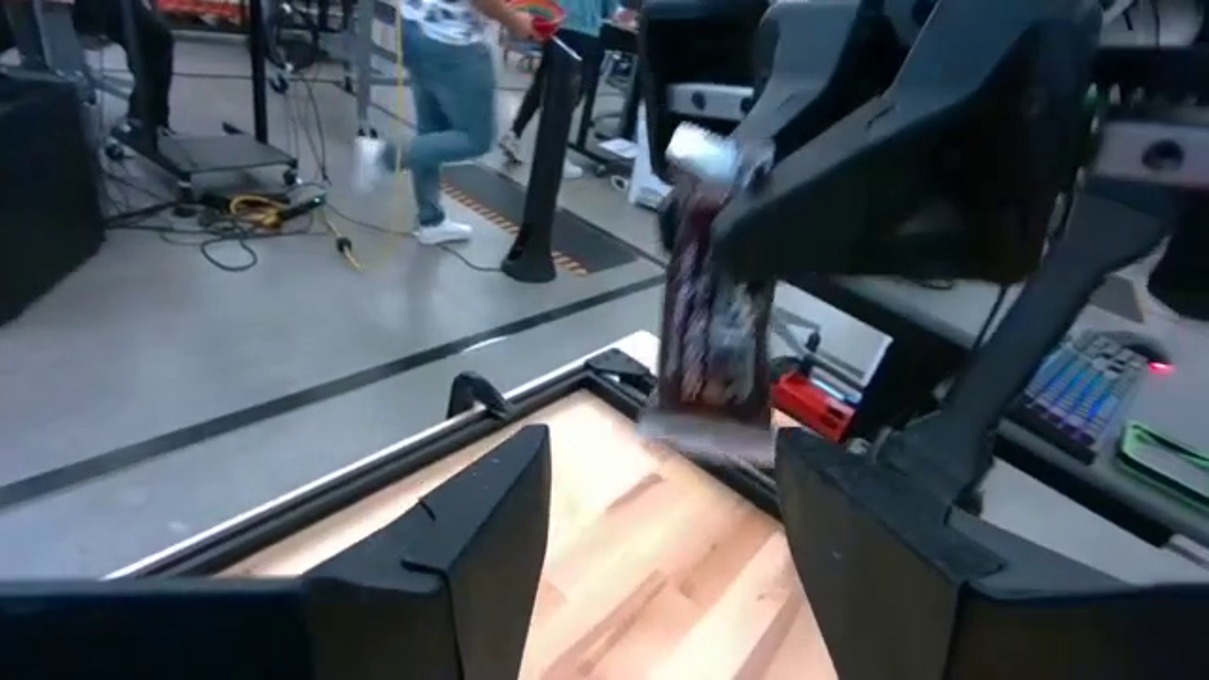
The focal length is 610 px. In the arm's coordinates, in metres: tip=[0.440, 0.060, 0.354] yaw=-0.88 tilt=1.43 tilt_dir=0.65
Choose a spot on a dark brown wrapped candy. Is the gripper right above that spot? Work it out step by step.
Dark brown wrapped candy: pixel (716, 340)
Spot straight below the gripper: below the picture
Offset right in the picture: about 0.006 m
Offset up in the picture: about 0.016 m
Picture right, in the arm's axes = (cos(yaw), sin(yaw)) = (cos(-0.88), sin(-0.88)) = (0.637, -0.771)
Picture up, in the arm's axes = (-sin(yaw), cos(yaw)) = (0.771, 0.637)
Move = offset right * picture right + offset up * picture up = 0.006 * (0.637, -0.771) + 0.016 * (0.771, 0.637) = (0.016, 0.006) m
New position = tip + move = (0.440, 0.060) + (0.016, 0.006) = (0.456, 0.066) m
Distance to move = sqrt(0.016^2 + 0.006^2) = 0.017 m
Lined up (within 0.02 m)? 0.017 < 0.02, so yes
